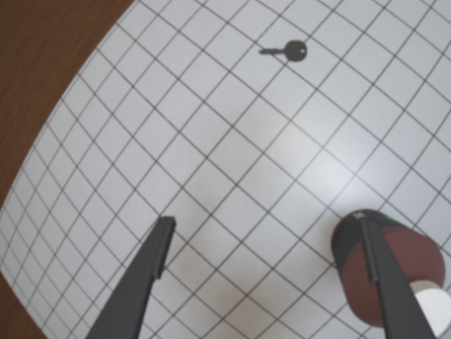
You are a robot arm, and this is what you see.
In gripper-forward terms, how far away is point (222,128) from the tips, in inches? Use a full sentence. Along the gripper's pointing direction, point (222,128) lies ahead of the fingertips by 6.6 inches.
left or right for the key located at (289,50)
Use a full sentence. Relative to my fingers, the key located at (289,50) is on my right.
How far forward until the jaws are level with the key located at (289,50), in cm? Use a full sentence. Along the tool axis, the key located at (289,50) sits beyond the tool tip by 21.5 centimetres.
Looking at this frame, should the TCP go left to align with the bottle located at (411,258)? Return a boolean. false
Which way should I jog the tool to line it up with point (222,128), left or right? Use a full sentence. From the hand's current position, point (222,128) is to the left.
